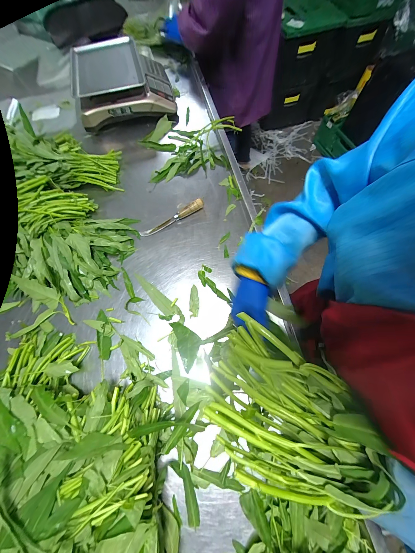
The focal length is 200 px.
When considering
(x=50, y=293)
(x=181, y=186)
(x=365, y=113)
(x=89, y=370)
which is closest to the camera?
(x=89, y=370)

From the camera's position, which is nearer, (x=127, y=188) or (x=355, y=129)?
(x=127, y=188)

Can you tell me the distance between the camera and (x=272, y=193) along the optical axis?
1.557 meters

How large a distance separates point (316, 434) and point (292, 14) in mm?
1939

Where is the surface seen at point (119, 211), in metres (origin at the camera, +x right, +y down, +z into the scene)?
(-0.268, -0.199, 0.620)

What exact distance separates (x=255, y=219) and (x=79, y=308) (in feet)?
1.671

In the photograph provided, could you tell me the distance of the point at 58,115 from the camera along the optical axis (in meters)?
0.778

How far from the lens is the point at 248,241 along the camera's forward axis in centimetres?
34.9

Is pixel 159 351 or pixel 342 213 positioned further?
pixel 159 351

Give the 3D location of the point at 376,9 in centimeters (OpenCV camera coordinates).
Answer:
(101.9, -161.0, 123.2)

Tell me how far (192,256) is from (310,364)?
0.389 metres

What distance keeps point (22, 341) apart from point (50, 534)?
1.191 ft

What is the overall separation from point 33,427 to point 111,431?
0.137m

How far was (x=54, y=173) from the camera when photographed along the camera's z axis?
0.605 metres

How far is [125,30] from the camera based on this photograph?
2.847 ft

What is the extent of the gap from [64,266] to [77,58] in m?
0.757

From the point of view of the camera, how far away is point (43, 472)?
31.8 centimetres

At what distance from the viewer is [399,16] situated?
49.18 inches

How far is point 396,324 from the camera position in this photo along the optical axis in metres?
0.168

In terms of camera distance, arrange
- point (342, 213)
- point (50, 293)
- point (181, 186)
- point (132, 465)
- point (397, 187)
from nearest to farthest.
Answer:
1. point (397, 187)
2. point (342, 213)
3. point (132, 465)
4. point (50, 293)
5. point (181, 186)

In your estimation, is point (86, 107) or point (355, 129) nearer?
point (86, 107)

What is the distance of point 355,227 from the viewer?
0.643ft

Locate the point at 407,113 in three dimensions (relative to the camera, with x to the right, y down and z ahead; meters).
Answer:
(0.212, -0.173, 0.217)
